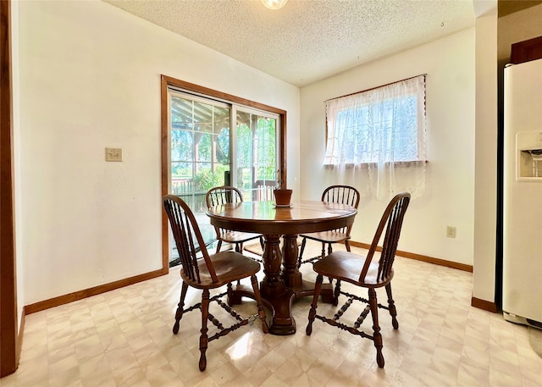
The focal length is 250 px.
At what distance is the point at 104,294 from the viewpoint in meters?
2.04

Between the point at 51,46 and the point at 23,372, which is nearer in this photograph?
the point at 23,372

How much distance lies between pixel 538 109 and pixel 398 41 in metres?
1.65

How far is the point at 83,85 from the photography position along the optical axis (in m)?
1.94

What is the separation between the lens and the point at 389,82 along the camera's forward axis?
2955mm

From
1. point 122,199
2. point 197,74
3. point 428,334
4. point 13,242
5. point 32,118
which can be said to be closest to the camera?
point 13,242

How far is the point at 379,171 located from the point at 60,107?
3167 mm

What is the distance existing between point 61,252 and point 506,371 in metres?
2.84

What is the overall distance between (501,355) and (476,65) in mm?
1830

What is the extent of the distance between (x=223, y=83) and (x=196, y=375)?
2.81 metres

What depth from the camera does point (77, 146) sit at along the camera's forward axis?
1923 mm

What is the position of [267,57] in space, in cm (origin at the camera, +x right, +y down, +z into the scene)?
(-5, -165, 297)

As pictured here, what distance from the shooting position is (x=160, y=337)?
1.46 m

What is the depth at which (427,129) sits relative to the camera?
8.86 feet

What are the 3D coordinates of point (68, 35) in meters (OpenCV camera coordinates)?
(-1.54, -1.20, 1.87)

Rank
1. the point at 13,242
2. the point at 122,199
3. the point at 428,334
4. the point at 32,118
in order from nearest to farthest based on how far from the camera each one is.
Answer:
the point at 13,242, the point at 428,334, the point at 32,118, the point at 122,199

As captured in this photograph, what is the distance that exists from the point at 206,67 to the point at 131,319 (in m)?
2.52

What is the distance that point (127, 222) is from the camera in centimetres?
221

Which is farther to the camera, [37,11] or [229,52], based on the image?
[229,52]

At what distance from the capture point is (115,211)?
7.02ft

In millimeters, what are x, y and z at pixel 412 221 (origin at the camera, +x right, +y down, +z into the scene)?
(1650, 327, 2871)

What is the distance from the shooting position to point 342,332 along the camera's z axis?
4.89 ft

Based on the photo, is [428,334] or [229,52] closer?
[428,334]
